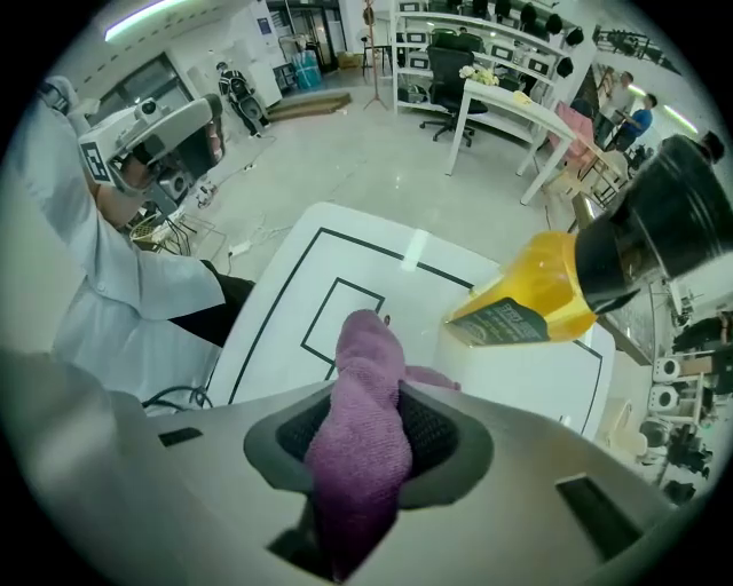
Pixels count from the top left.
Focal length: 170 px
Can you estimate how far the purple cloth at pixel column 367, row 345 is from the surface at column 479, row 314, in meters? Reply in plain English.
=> Approximately 0.08 metres.
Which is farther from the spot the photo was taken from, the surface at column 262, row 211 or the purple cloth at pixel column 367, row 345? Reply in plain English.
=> It would be the surface at column 262, row 211.
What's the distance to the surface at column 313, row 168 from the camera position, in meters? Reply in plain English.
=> Around 1.50 metres.
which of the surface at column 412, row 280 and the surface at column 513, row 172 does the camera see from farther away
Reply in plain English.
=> Farther: the surface at column 513, row 172
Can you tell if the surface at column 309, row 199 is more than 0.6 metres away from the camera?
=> Yes.
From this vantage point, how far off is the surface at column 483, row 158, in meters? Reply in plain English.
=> Looks like 1.36 metres.
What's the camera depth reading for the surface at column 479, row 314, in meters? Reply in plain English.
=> 0.11 metres, roughly.
